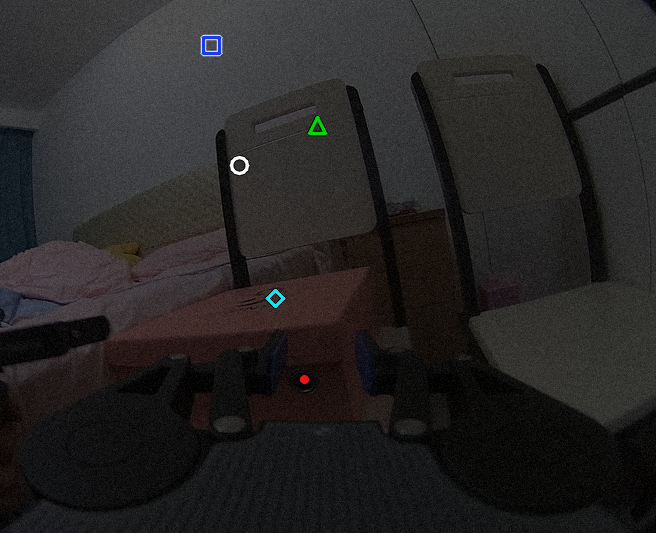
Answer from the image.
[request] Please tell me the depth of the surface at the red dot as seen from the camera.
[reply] ~24.1 centimeters
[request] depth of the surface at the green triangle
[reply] ~57.5 centimeters
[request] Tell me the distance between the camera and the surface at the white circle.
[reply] ~62.8 centimeters
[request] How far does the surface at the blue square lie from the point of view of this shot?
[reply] ~145.6 centimeters
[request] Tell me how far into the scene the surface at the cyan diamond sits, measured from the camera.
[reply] ~39.4 centimeters
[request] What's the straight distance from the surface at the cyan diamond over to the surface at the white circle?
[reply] ~36.7 centimeters
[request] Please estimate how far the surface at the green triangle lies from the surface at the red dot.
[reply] ~50.1 centimeters
